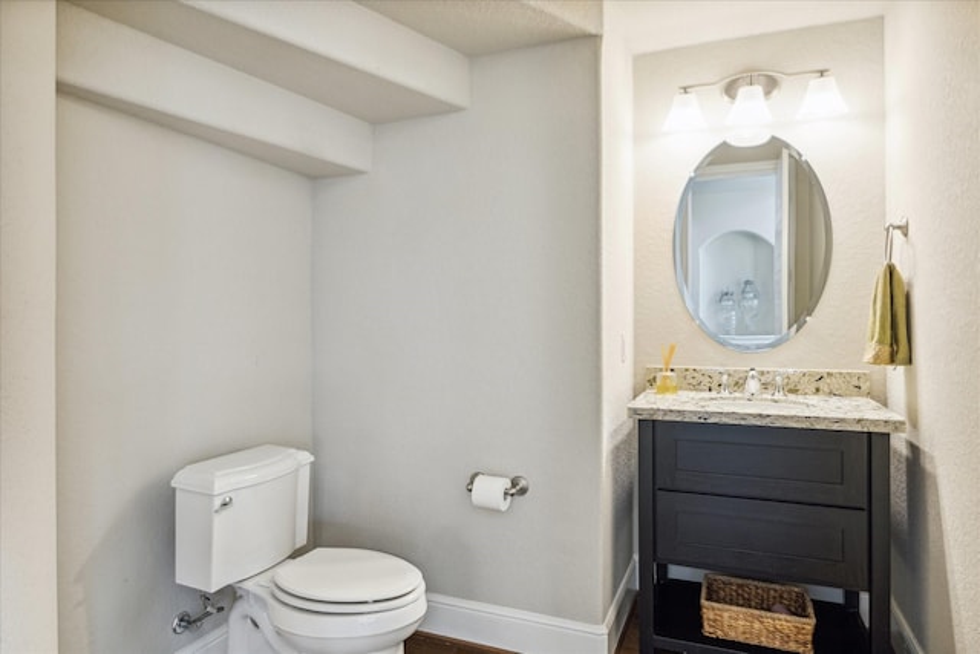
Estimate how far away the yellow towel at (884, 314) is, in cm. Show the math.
Opposite edges: (891, 262), (887, 365)
Real size ≈ 33.9 cm
Apparent size = √((891 - 887)² + (365 - 262)²) = 103 px
Focal length ≈ 630 px
Depth = focal length · real size / apparent size = 630 · 33.9 / 103 = 207.3 cm
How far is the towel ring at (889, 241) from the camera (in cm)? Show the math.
Opposite edges: (892, 222), (892, 262)
Real size ≈ 14.2 cm
Apparent size = 262 - 222 = 40 px
Depth = focal length · real size / apparent size = 630 · 14.2 / 40 = 223.7 cm
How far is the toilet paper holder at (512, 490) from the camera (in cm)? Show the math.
Opposite edges: (467, 481), (529, 487)
Real size ≈ 22.3 cm
Apparent size = √((529 - 467)² + (487 - 481)²) = 62 px
Depth = focal length · real size / apparent size = 630 · 22.3 / 62 = 226.6 cm
